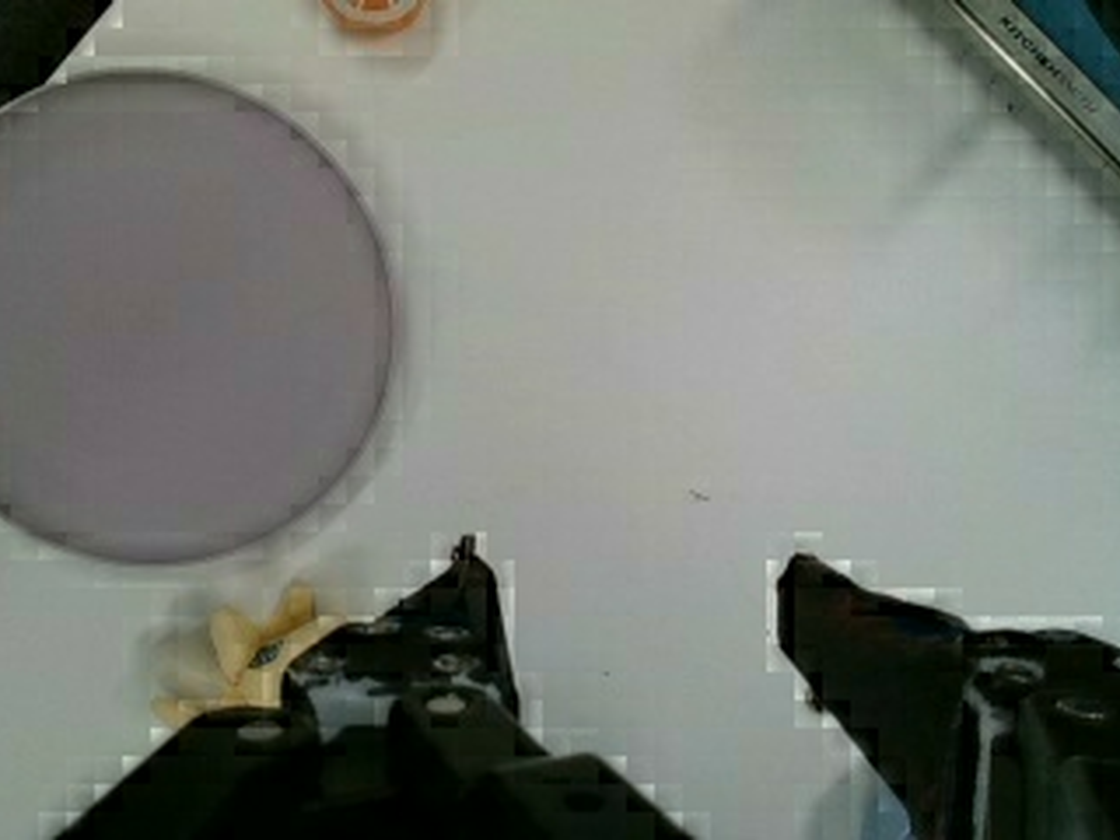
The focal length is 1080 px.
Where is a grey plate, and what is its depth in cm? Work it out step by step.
Position in the image: (148, 316)
Opposite edges: (147, 71), (147, 561)
Span in pixels = 561 − 71 = 490 px
Real span ≈ 22.7 cm
Distance = focal length × real span / span in pixels = 1080 × 22.7 / 490 = 50.0 cm
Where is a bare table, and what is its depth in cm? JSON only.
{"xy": [656, 351], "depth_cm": 51.9}
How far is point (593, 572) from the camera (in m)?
0.515
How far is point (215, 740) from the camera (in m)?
0.103
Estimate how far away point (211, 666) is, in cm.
51.0
